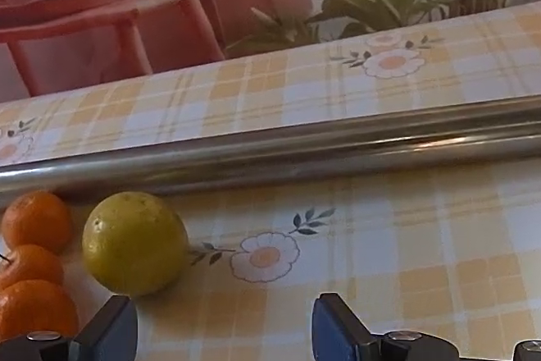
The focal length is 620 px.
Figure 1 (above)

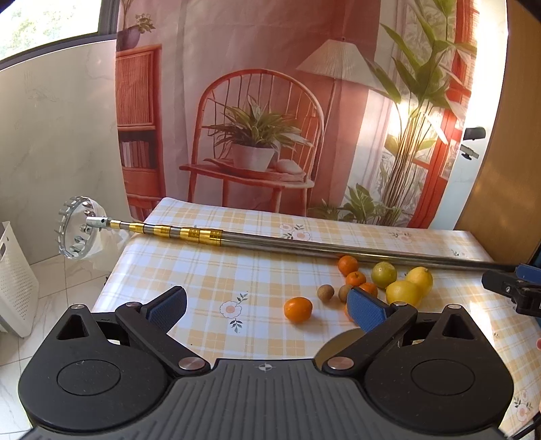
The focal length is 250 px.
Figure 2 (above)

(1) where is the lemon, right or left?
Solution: right
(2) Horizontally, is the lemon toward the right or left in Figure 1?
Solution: left
